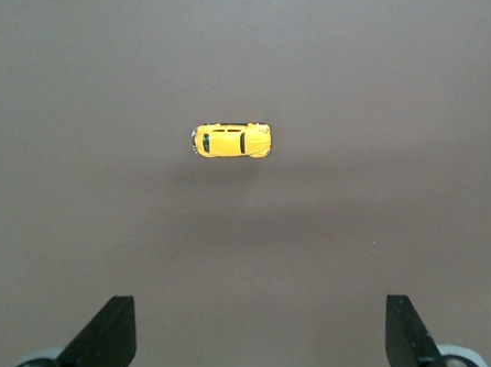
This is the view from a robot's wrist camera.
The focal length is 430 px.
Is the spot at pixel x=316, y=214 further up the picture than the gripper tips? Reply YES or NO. YES.
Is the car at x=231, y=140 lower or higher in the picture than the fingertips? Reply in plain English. The car at x=231, y=140 is higher in the picture.
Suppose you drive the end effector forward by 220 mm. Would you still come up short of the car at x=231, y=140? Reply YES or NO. YES.
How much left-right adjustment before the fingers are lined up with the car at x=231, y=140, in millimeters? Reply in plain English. Taken left-right from the claw, the car at x=231, y=140 is located 68 mm to the left.
